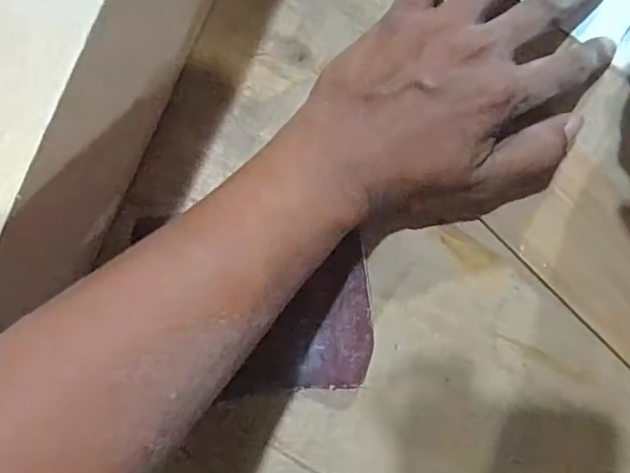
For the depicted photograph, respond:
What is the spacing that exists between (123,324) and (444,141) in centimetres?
14.1

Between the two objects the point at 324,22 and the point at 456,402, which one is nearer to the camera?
the point at 324,22

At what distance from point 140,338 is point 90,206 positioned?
96 millimetres

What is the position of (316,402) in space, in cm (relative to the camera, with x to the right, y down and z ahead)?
(0.3, 8.6, 31.2)

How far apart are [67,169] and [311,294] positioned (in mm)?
125

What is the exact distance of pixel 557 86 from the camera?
0.234 meters

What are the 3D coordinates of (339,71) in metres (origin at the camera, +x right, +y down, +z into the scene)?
(0.012, -0.077, 0.253)

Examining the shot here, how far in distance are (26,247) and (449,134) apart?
0.169m

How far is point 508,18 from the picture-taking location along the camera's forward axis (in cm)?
23.3

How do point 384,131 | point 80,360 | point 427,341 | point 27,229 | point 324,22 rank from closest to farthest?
point 80,360, point 27,229, point 384,131, point 324,22, point 427,341

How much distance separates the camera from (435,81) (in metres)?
0.233

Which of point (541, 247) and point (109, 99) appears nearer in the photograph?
point (109, 99)

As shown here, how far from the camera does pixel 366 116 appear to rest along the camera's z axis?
24.1 cm

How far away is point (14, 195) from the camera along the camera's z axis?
0.197 metres

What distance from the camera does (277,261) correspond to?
0.213 meters

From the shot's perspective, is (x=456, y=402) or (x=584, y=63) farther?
(x=456, y=402)

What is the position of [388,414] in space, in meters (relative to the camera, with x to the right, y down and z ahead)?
(0.041, 0.094, 0.312)

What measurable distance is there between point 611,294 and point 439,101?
5.83 inches

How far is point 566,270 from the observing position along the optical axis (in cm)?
28.4

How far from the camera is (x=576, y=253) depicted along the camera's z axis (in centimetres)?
28.1

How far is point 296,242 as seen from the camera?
0.219 m

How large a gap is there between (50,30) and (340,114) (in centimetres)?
11.3

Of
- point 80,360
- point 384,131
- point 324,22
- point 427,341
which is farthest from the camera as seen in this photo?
point 427,341
